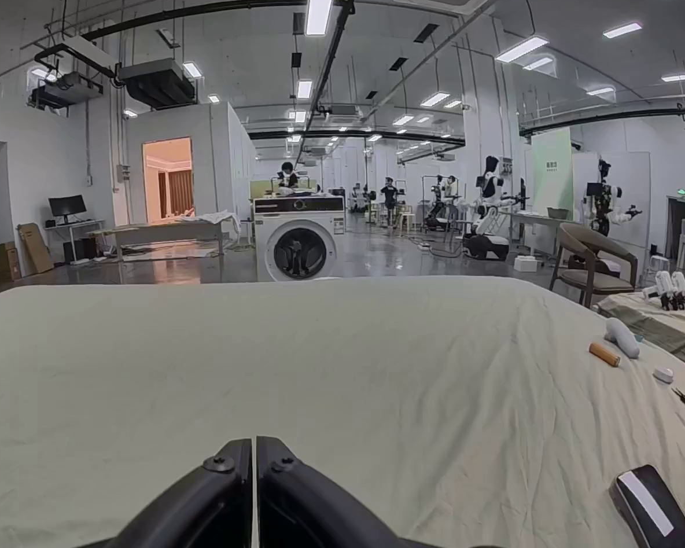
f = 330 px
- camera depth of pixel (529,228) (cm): 595
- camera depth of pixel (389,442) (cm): 33
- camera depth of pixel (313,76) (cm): 824
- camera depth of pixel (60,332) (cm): 52
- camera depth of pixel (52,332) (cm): 52
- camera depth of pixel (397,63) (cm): 830
